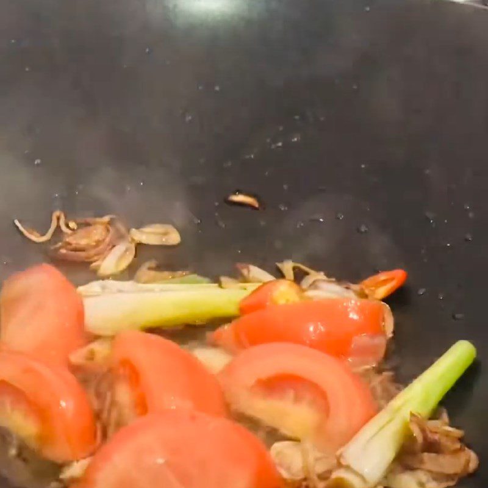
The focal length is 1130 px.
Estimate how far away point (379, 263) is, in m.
0.371
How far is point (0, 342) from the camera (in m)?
0.347
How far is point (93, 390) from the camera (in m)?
0.336
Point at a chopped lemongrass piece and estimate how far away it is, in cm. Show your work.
Position in the image: (160, 308)
Edges: (85, 315), (248, 293)
Size in pixels = sqrt((248 - 85)^2 + (315 - 293)^2) = 164 px
True size ≈ 5.3 cm
Distance from the camera = focal length * true size / size in pixels = 1130 * 5.3 / 164 = 36.5 cm
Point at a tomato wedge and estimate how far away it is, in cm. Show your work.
Position in the image: (307, 325)
Edges: (211, 335), (384, 318)
Size in pixels = sqrt((384 - 211)^2 + (335 - 318)^2) = 174 px
True size ≈ 5.4 cm
Distance from the camera = focal length * true size / size in pixels = 1130 * 5.4 / 174 = 35.1 cm
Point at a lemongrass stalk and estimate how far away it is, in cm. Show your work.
Position in the image: (149, 287)
Edges: (77, 288), (260, 283)
Size in pixels = sqrt((260 - 77)^2 + (288 - 283)^2) = 183 px
True size ≈ 6.1 cm
Distance from the camera = focal length * true size / size in pixels = 1130 * 6.1 / 183 = 37.7 cm
